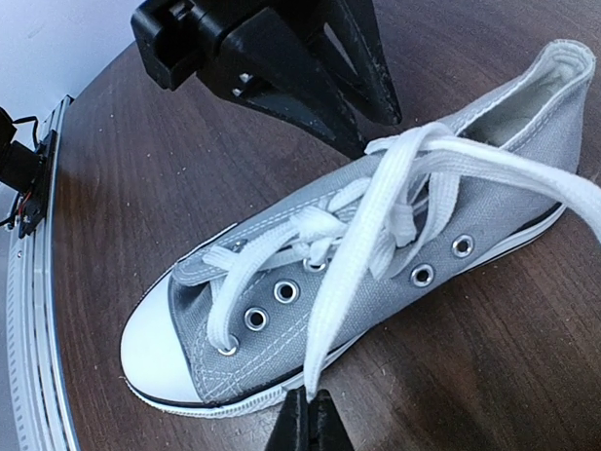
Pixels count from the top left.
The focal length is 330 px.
Q: Checking: how far is pixel (455, 230) from my camera right now?
A: About 10.3 cm
Q: Checking: how far is pixel (53, 141) from my camera right now?
A: About 41.4 cm
Q: Checking: how far is pixel (26, 223) from my camera right now?
A: About 33.1 cm
Q: Checking: how far is pixel (190, 108) from my camera right now?
A: About 27.7 cm
Q: Checking: how far is pixel (103, 259) from my camera right now?
A: About 24.6 cm
Q: Checking: how far is pixel (155, 246) from my camera right now?
A: About 22.4 cm
